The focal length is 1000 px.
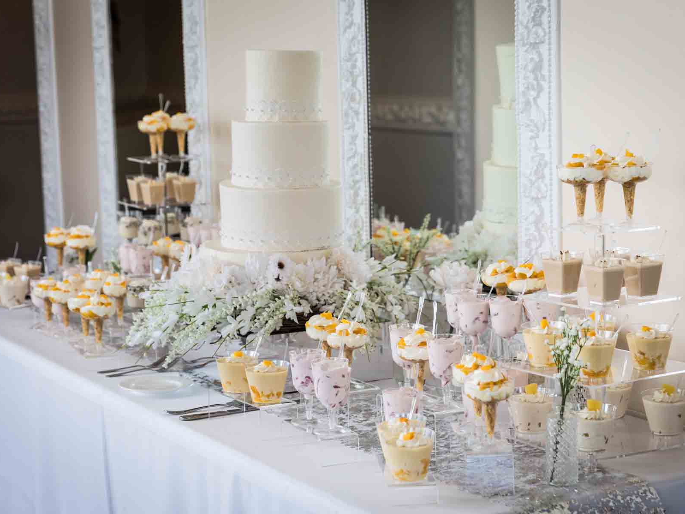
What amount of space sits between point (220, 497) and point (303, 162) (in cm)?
117

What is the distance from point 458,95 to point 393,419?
1498 mm

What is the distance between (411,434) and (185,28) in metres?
3.49

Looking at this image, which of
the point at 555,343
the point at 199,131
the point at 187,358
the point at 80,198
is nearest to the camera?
the point at 555,343

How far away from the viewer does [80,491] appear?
3176 mm

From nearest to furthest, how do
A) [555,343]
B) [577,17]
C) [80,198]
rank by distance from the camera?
[555,343]
[577,17]
[80,198]

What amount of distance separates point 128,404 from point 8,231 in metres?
4.24

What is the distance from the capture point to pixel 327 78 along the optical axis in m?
4.11

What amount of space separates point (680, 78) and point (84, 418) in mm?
2027

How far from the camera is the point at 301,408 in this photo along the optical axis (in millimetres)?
2727

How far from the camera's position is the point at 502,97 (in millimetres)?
3164

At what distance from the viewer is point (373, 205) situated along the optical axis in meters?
3.95

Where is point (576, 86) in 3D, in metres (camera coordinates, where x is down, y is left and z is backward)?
(-0.50, -0.68, -2.90)

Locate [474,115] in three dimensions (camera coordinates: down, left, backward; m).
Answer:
(-0.47, -0.44, -3.32)

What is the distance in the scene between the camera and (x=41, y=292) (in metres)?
3.83

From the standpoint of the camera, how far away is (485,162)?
10.8ft

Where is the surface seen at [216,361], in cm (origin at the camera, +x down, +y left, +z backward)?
(31, 38, -299)

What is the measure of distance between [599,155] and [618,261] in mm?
274

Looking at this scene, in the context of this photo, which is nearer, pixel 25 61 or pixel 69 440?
pixel 69 440

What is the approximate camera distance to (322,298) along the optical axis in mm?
3156

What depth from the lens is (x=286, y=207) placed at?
127 inches

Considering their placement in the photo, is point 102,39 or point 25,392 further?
point 102,39

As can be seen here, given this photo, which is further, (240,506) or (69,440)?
(69,440)
